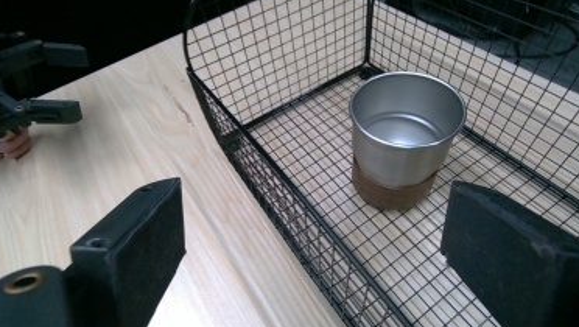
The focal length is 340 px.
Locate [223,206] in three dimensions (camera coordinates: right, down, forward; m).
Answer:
(-0.062, 0.040, 0.316)

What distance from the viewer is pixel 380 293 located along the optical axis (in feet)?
0.494

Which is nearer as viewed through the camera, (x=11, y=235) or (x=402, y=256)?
(x=402, y=256)

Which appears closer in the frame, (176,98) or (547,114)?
(547,114)

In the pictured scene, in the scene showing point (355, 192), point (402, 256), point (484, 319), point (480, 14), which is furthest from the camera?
point (480, 14)

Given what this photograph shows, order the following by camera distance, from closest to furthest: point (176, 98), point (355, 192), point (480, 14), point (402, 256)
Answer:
point (402, 256), point (355, 192), point (176, 98), point (480, 14)

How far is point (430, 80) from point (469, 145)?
10.3 cm

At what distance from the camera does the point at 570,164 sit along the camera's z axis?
0.982ft

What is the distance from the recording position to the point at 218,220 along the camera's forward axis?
0.307 m

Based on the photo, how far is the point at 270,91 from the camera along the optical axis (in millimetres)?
415

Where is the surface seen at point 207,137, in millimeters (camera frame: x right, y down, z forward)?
(-91, -29, 376)

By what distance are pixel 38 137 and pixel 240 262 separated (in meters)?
0.323

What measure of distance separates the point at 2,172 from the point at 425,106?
0.457m

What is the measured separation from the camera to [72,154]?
38.3cm

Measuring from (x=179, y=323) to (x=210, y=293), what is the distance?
3.1 centimetres

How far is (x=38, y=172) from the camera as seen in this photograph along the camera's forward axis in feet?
1.222

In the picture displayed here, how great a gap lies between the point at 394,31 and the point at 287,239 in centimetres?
32.7

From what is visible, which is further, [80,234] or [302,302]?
[80,234]

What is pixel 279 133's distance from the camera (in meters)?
0.366

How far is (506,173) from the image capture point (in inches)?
11.89

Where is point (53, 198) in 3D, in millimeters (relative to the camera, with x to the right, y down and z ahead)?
(-248, 37, 345)

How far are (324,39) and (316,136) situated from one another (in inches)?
7.30

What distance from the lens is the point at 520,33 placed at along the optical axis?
1.453 meters
